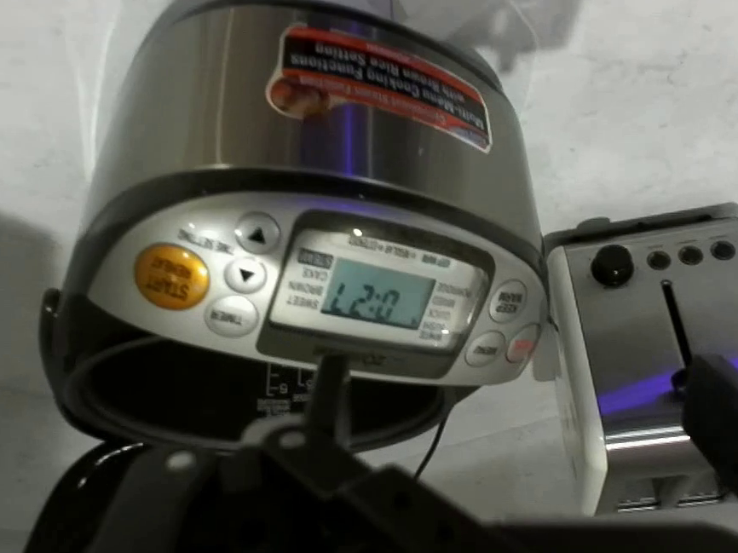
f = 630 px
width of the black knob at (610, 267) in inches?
1.2 in
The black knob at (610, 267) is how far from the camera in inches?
17.5 in
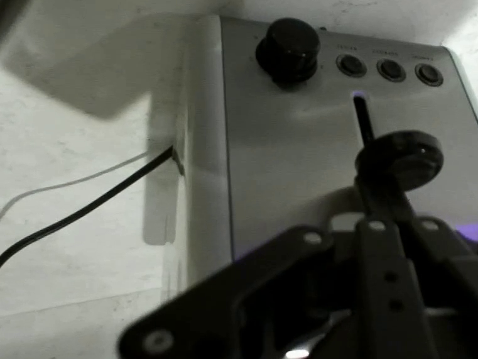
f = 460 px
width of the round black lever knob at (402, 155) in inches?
0.7 in
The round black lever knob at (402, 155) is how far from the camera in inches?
6.3 in
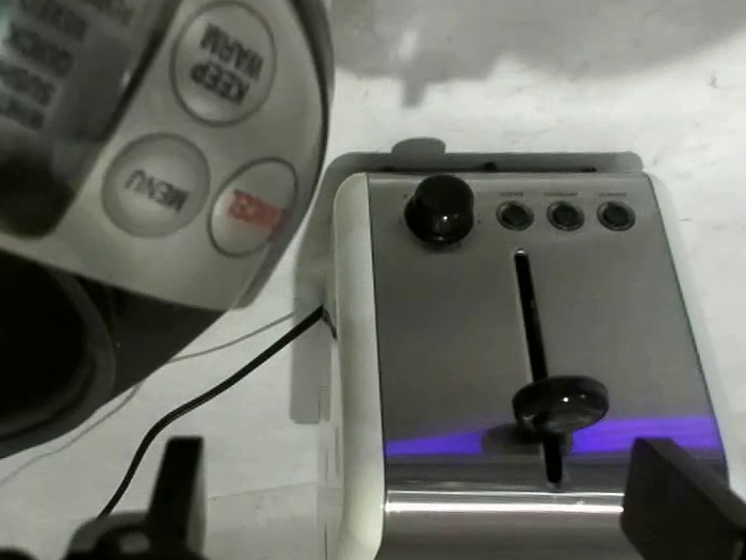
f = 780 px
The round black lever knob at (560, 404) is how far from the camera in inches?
10.8 in
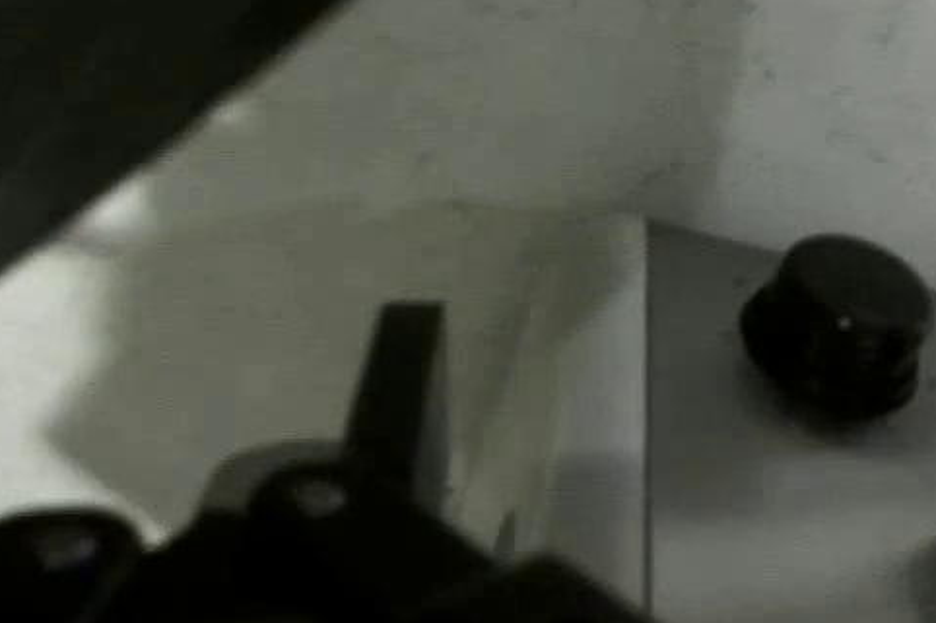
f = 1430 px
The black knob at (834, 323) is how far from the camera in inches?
8.3 in
